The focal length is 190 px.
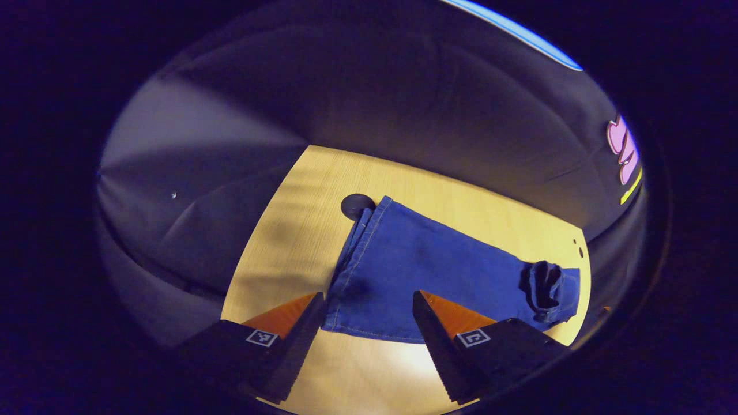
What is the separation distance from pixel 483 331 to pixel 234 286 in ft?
0.987

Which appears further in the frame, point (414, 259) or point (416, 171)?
point (416, 171)

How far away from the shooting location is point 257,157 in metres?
0.315

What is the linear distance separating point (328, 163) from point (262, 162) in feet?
0.478

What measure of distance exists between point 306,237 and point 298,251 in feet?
0.085

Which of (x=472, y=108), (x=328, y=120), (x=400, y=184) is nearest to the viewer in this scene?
(x=472, y=108)

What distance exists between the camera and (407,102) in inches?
7.48

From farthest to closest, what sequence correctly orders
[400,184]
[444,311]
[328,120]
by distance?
[400,184] → [328,120] → [444,311]

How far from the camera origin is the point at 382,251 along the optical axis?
26.5 cm

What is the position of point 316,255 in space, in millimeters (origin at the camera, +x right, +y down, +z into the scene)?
(-75, 74, 252)

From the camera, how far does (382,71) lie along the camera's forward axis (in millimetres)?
145

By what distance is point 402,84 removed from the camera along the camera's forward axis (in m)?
0.161

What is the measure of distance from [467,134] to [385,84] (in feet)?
0.455

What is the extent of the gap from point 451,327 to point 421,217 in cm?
23.4

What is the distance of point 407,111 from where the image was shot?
205mm

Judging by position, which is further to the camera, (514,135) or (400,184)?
(400,184)

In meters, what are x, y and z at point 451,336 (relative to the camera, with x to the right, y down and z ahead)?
(0.044, 0.076, 0.069)

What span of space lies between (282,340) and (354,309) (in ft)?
0.516

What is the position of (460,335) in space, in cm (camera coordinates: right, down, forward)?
(4.7, 7.4, 6.5)

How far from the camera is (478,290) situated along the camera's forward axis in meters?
0.249

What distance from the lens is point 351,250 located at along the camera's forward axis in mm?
260

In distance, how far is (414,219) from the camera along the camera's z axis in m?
0.298

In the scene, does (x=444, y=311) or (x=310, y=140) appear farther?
(x=310, y=140)
